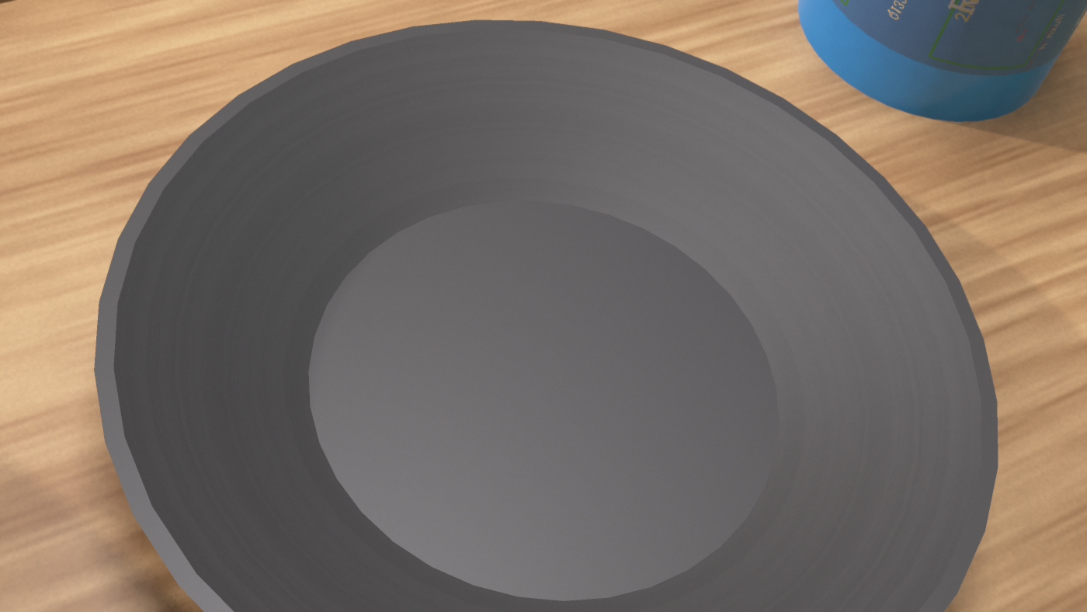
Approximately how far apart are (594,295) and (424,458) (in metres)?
0.051

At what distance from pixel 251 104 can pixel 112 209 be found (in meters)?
0.036

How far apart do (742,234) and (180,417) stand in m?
0.118

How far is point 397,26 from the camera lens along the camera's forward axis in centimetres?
30.0

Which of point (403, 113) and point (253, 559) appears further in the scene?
point (403, 113)

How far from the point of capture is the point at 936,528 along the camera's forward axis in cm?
21.6

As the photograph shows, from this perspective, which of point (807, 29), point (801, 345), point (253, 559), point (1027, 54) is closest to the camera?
point (253, 559)

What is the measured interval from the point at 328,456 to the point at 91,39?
11.9 cm

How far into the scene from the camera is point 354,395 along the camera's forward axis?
9.21 inches

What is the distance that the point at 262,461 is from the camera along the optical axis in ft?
0.711

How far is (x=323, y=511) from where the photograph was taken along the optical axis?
21.6 centimetres

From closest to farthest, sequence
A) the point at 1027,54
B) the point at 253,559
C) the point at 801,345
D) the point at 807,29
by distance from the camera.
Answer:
the point at 253,559 → the point at 801,345 → the point at 1027,54 → the point at 807,29

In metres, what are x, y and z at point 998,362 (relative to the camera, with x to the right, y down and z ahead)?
(0.093, 0.012, 0.266)

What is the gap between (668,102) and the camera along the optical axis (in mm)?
272

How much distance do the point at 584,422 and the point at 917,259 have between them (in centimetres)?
7.3

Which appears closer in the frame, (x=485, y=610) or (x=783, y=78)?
(x=485, y=610)

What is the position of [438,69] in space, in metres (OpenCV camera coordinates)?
(-0.022, -0.049, 0.267)

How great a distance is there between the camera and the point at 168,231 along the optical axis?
230 mm

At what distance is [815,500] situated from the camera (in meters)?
0.230

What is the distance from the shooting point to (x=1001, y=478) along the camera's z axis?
0.249 metres

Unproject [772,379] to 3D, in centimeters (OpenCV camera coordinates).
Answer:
(4.4, 1.4, 25.0)

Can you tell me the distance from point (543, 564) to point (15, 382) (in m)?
0.099

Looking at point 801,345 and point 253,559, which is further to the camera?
point 801,345
